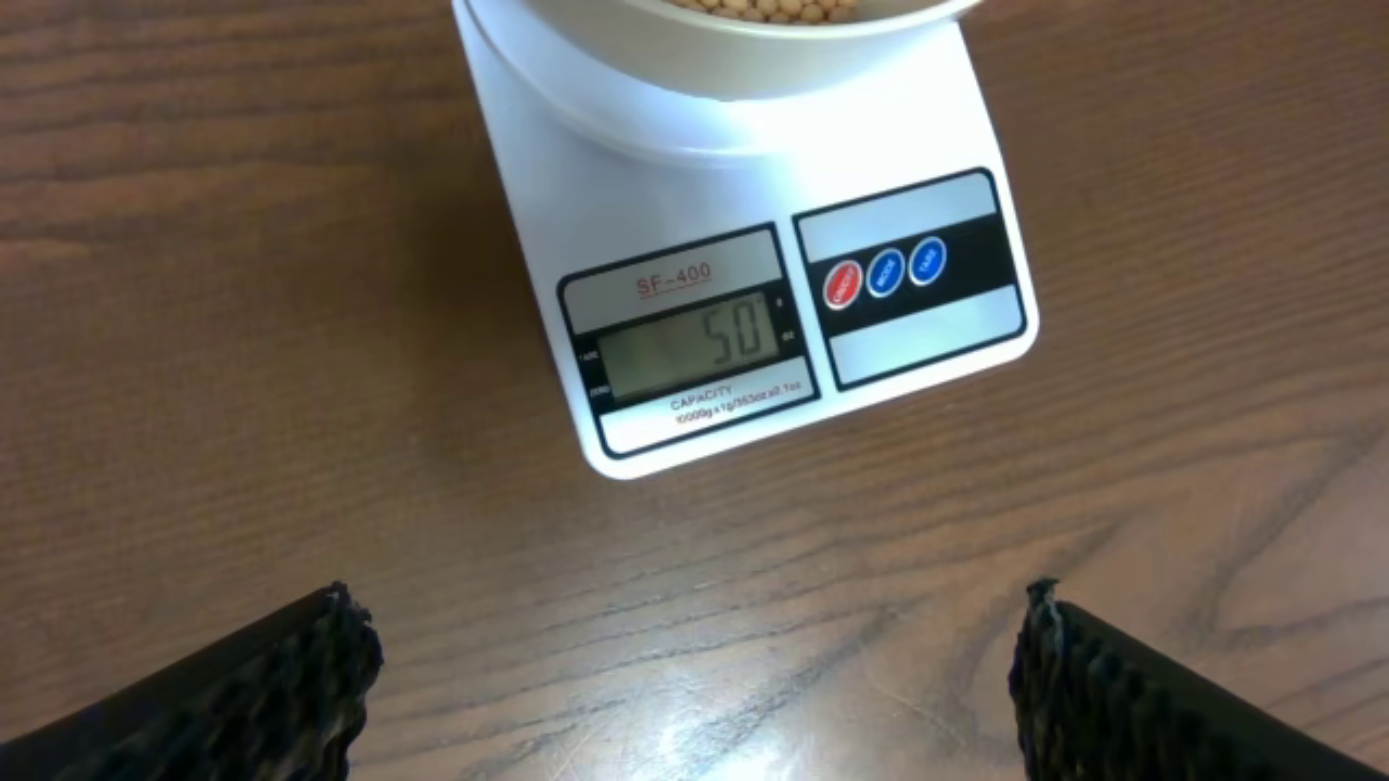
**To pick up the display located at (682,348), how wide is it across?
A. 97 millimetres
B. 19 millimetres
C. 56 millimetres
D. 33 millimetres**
B

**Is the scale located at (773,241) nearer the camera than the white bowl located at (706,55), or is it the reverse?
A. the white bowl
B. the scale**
A

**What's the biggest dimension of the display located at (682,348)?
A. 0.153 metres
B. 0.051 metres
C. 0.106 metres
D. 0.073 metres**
B

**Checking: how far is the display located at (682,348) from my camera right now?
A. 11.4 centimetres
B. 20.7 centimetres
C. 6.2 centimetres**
B

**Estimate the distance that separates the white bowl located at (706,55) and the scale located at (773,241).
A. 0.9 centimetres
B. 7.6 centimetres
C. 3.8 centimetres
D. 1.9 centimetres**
B

